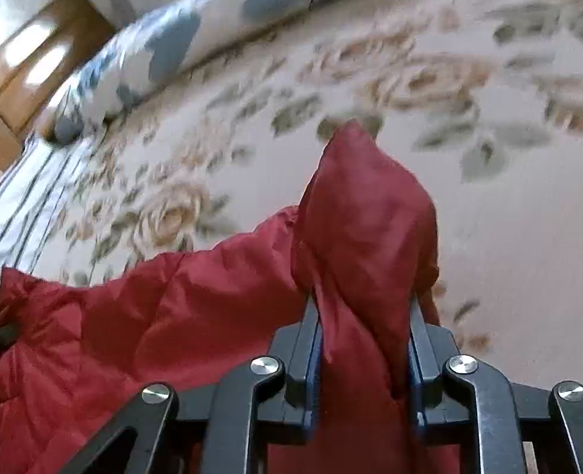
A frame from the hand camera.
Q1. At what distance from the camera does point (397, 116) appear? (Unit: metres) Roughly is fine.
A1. 0.35 m.

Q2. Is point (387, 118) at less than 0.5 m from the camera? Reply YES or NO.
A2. YES.

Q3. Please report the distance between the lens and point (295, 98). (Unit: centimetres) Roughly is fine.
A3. 48 cm.

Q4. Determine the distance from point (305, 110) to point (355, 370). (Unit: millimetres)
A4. 408 mm.

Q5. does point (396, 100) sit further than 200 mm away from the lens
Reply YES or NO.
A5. YES.

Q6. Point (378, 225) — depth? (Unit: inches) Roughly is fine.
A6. 4 in.

